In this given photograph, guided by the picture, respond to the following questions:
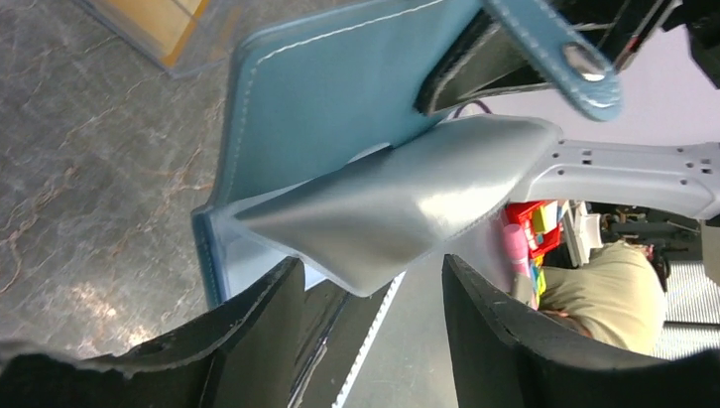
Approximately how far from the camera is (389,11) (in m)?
0.093

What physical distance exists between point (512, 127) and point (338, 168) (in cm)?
6.2

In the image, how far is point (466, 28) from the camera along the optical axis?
12.5cm

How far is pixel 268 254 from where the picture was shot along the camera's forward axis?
0.145 meters

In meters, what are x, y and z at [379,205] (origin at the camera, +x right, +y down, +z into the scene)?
(0.006, 0.001, 0.132)

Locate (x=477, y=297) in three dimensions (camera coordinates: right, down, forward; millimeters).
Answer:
(28, 22, 100)

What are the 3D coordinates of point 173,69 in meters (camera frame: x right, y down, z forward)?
(-0.130, -0.093, 0.306)

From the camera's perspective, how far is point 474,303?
0.097 meters

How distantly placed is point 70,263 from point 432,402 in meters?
0.463

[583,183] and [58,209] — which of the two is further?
[583,183]

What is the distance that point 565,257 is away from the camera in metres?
1.364

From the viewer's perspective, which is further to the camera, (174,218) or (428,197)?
(174,218)

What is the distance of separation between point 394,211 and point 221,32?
10.87 inches

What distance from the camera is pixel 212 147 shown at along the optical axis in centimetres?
32.6

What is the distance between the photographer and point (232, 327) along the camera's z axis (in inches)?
3.35

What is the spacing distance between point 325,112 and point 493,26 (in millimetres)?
59

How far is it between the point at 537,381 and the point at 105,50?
30.3 cm

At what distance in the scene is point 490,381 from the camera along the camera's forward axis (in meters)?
0.083

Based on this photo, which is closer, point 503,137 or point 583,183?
point 503,137

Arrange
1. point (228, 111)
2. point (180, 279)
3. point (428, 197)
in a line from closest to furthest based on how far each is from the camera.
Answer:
point (228, 111), point (428, 197), point (180, 279)

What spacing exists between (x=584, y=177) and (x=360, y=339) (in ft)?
0.899

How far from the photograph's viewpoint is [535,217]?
2.735 ft

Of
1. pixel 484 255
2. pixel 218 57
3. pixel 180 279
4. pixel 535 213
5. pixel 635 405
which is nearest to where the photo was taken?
pixel 635 405
